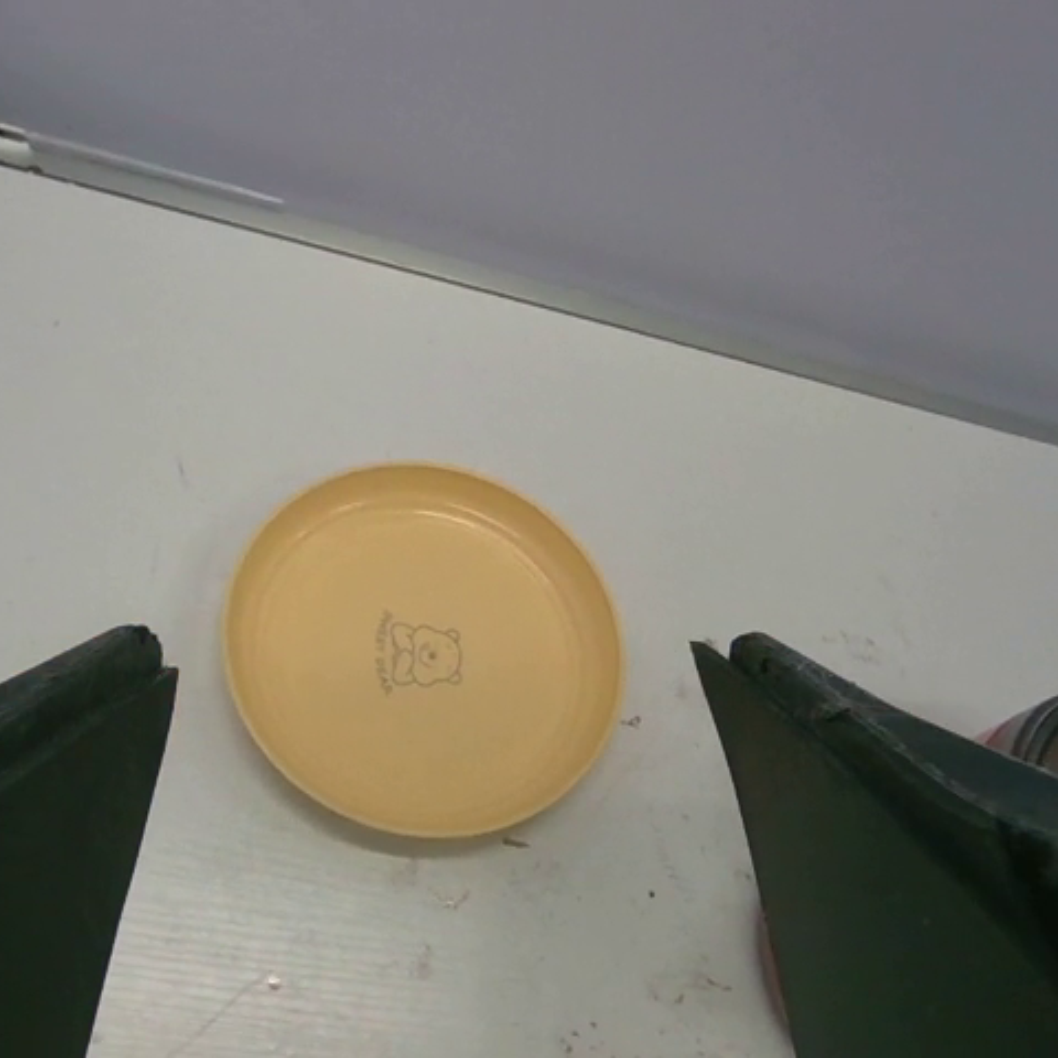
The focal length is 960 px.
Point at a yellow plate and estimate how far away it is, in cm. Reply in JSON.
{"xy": [424, 649], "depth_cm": 48.6}
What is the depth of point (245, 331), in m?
0.567
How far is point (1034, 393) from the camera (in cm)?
69.3
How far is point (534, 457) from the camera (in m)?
0.573
